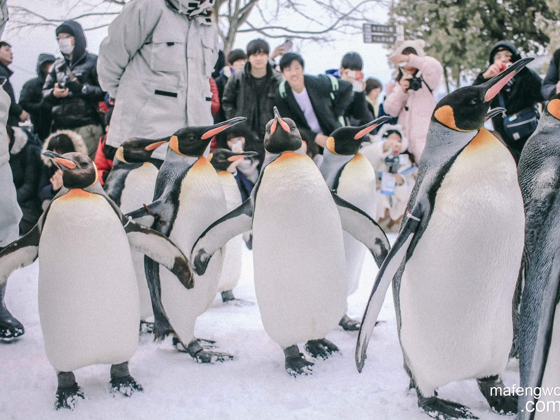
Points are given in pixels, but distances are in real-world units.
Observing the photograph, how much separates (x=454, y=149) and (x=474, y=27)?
29.5 feet

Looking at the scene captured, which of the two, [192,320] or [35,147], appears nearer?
[192,320]

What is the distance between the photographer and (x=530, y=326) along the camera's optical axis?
1.23 meters

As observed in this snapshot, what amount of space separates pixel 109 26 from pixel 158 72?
0.31 meters

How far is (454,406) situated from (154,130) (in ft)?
6.06

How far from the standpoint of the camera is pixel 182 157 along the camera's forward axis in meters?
2.05

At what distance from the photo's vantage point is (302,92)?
343cm

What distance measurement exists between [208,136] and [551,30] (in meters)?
7.93

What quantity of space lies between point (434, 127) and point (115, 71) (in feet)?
5.71

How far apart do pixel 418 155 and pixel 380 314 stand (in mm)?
2362

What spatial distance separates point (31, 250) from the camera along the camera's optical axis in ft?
5.45

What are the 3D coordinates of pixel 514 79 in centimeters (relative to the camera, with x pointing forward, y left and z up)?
(323, -149, 83)

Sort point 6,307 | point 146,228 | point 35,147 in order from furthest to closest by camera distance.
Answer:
point 35,147, point 6,307, point 146,228

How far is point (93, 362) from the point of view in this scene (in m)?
1.66

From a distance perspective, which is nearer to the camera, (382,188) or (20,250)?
(20,250)

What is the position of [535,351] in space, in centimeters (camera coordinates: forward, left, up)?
(112, -56, -31)

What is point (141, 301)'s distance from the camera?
2209mm

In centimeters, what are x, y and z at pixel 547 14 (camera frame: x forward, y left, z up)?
(901, -476, 348)

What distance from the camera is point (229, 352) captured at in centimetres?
208

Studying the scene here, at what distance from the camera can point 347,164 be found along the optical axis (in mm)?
2267

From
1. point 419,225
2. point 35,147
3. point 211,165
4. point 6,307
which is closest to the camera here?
point 419,225

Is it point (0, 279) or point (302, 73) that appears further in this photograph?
point (302, 73)

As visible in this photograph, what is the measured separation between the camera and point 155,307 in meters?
2.01
